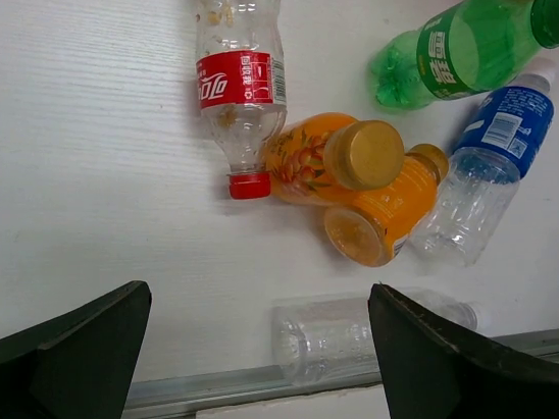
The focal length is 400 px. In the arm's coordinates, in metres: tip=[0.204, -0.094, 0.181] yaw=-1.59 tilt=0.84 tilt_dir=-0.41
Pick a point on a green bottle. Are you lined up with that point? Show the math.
Green bottle: pixel (473, 48)
Where the gripper would land, going straight down: (179, 243)
Error right in the picture ≈ 0.168 m
Error up in the picture ≈ 0.128 m
Picture right, in the arm's axes = (cos(yaw), sin(yaw)) = (cos(-1.59), sin(-1.59)) = (-0.019, -1.000)
Picture up, in the arm's axes = (-sin(yaw), cos(yaw)) = (1.000, -0.019)
Move = error right × picture right + error up × picture up = 0.168 × (-0.019, -1.000) + 0.128 × (1.000, -0.019) = (0.125, -0.170) m
New position = tip + move = (0.204, -0.094) + (0.125, -0.170) = (0.329, -0.264) m
Length of the move = √(0.125² + (-0.170)²) = 0.211 m
Lined up (within 0.02 m)? 0.211 ≥ 0.02, so no
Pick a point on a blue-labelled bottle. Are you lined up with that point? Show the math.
Blue-labelled bottle: pixel (498, 146)
Where the gripper would land, going straight down: (179, 243)
Error right in the picture ≈ 0.264 m
Error up in the picture ≈ 0.079 m
Picture right, in the arm's axes = (cos(yaw), sin(yaw)) = (cos(-1.59), sin(-1.59)) = (-0.019, -1.000)
Picture up, in the arm's axes = (-sin(yaw), cos(yaw)) = (1.000, -0.019)
Move = error right × picture right + error up × picture up = 0.264 × (-0.019, -1.000) + 0.079 × (1.000, -0.019) = (0.074, -0.266) m
New position = tip + move = (0.204, -0.094) + (0.074, -0.266) = (0.278, -0.360) m
Length of the move = √(0.074² + (-0.266)²) = 0.276 m
Lined up (within 0.02 m)? 0.276 ≥ 0.02, so no
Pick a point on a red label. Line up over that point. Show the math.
Red label: pixel (237, 76)
Where the gripper would land, going straight down: (179, 243)
Error right in the picture ≈ 0.028 m
Error up in the picture ≈ 0.109 m
Picture right, in the arm's axes = (cos(yaw), sin(yaw)) = (cos(-1.59), sin(-1.59)) = (-0.019, -1.000)
Picture up, in the arm's axes = (-sin(yaw), cos(yaw)) = (1.000, -0.019)
Move = error right × picture right + error up × picture up = 0.028 × (-0.019, -1.000) + 0.109 × (1.000, -0.019) = (0.108, -0.030) m
New position = tip + move = (0.204, -0.094) + (0.108, -0.030) = (0.312, -0.124) m
Length of the move = √(0.108² + (-0.030)²) = 0.112 m
Already lined up (within 0.02 m)? 0.112 ≥ 0.02, so no
